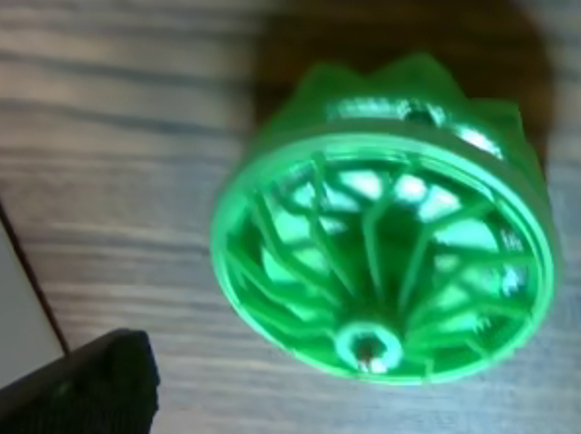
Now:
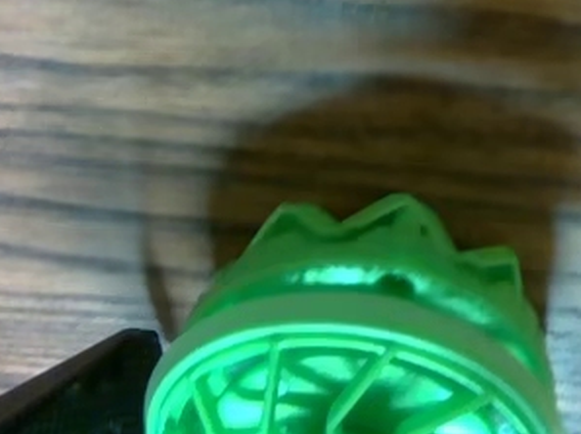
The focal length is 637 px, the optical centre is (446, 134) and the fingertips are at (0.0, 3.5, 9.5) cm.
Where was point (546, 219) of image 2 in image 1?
[547, 78]
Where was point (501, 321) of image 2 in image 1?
[507, 152]
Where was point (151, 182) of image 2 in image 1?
[204, 48]
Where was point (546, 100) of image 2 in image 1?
out of view
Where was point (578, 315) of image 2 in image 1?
[573, 166]
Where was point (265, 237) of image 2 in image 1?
[302, 93]
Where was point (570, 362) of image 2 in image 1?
[566, 212]
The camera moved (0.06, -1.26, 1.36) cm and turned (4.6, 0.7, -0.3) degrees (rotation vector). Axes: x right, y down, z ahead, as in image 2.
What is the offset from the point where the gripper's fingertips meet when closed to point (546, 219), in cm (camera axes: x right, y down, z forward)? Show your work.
In image 1: (547, 78)
Lens distortion: small
With the camera's turn undone = (547, 78) rotated by (-4.6, -0.7, 0.3) degrees = (539, 130)
Shift in y = 130 - 219 = -89 px
Pixels from centre = 130 - 134 = -4 px
Depth = (focal length * move down - pixels from centre * move ahead) / shift = (637 * (-1.26) - (-4) * 1.36) / (-89) = (-802.62 - (-5.44)) / (-89) = -797.18 / (-89) = 9.0 cm
Right of the camera = (x - centre x) * depth / focal length = (546 - 446) * 9.0 / 637 = 1.4 cm
Down from the camera = (y - centre y) * depth / focal length = (219 - 134) * 9.0 / 637 = 1.2 cm
From the fingertips = (right, down, depth) - fingertips = (1.4, 1.2, 9.0) - (0.0, 3.5, 9.5) = (1.4, -2.3, -0.5) cm
Is that point where the fingertips would close? no
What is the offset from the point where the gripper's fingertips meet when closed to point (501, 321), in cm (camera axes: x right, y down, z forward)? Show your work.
In image 1: (507, 152)
Lens distortion: small
With the camera's turn undone = (507, 152) rotated by (-4.6, -0.7, 0.3) degrees = (499, 204)
Shift in y = 204 - 321 = -117 px
Pixels from centre = 204 - 134 = 70 px
Depth = (focal length * move down - pixels from centre * move ahead) / shift = (637 * (-1.26) - 70 * 1.36) / (-117) = (-802.62 - 95.2) / (-117) = -897.82 / (-117) = 7.7 cm
Right of the camera = (x - centre x) * depth / focal length = (501 - 446) * 7.7 / 637 = 0.7 cm
Down from the camera = (y - centre y) * depth / focal length = (321 - 134) * 7.7 / 637 = 2.3 cm
From the fingertips = (right, down, depth) - fingertips = (0.7, 2.3, 7.7) - (0.0, 3.5, 9.5) = (0.7, -1.2, -1.8) cm
Is that point where the fingertips would close? no
